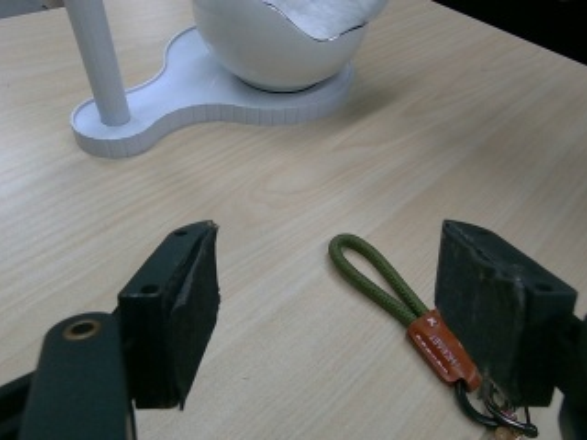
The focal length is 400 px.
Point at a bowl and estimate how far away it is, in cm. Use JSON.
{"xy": [279, 59], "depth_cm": 27.3}
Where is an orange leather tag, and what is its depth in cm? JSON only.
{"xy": [435, 343], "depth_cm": 19.3}
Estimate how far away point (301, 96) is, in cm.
31.9
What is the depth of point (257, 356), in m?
0.189
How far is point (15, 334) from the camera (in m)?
0.183
